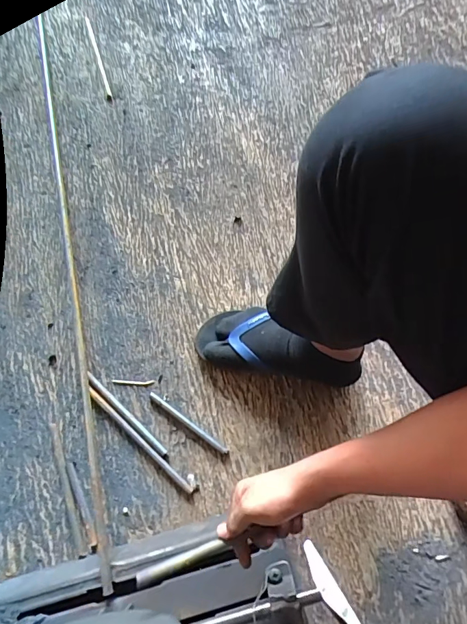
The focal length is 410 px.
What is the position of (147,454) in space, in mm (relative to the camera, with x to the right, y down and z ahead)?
(-135, 223, 641)

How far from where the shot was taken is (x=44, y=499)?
63.3 cm

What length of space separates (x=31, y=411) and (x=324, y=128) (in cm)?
63.5

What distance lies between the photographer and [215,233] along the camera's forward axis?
2.435 feet

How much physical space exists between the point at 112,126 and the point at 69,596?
0.808m

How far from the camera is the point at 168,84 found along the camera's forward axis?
0.858 m

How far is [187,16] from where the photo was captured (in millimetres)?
917

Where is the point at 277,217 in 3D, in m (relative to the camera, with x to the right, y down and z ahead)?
(0.081, -0.174, 0.750)

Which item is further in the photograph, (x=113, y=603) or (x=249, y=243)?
(x=249, y=243)

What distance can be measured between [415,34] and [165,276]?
28.74 inches

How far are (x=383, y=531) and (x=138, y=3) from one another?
3.830 ft

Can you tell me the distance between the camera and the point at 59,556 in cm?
61.0

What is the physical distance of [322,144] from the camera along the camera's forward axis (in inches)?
10.29

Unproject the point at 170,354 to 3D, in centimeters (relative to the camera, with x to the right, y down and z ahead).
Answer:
(-10.7, 7.1, 68.8)

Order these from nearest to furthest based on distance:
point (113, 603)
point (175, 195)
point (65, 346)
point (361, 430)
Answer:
point (113, 603), point (361, 430), point (65, 346), point (175, 195)

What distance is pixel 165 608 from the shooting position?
20.41 inches

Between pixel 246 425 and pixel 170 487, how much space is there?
15.0cm

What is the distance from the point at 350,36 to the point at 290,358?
0.711 m

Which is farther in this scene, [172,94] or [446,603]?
[172,94]

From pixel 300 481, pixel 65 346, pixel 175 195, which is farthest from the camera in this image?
pixel 175 195

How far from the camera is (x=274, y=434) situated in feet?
2.104

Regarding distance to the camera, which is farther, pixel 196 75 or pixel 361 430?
pixel 196 75

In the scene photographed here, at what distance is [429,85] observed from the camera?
22.9 cm
